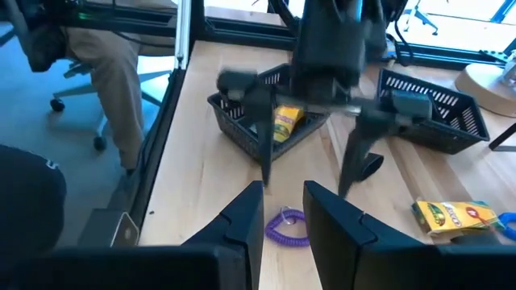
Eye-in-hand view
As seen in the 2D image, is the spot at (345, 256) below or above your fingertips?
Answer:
Below.
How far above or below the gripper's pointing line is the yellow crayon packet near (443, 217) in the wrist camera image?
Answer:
12.5 cm down.
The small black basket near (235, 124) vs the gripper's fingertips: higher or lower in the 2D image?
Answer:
Higher.
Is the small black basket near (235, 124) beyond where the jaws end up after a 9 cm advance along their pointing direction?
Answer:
Yes.
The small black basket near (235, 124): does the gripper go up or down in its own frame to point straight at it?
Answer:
Down.
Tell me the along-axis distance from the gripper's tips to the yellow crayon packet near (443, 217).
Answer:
About 15.2 cm.
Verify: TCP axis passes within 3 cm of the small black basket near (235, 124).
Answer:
No.
